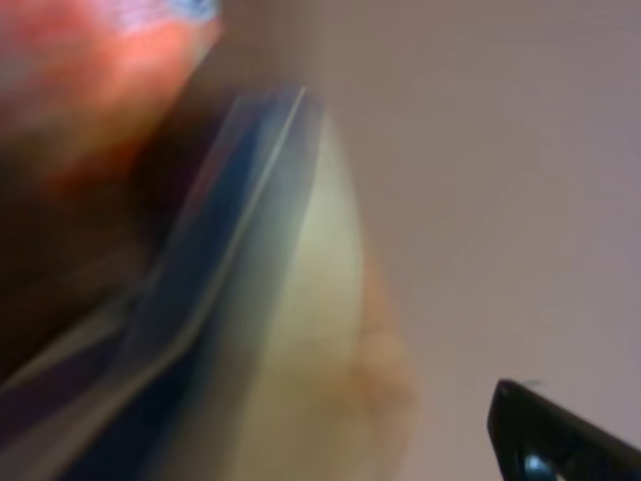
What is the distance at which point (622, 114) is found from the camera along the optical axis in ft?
1.022

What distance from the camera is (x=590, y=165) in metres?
0.313

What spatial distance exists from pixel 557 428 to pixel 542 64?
0.298 metres

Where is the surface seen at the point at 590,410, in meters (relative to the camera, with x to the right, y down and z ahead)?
(0.190, 0.120, 0.322)

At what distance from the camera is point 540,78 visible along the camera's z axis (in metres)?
0.309

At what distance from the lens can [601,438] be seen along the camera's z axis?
0.227ft

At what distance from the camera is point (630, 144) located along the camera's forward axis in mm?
313

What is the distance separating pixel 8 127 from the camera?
0.349 feet

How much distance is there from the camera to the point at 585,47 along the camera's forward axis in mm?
309

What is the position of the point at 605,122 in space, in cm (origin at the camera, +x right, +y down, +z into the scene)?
(19.3, -8.1, 31.2)

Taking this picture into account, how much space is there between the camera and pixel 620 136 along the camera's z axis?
0.312m

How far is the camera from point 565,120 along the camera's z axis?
31.1 cm

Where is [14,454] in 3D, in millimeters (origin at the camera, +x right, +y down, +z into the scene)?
(-54, 38, 71)
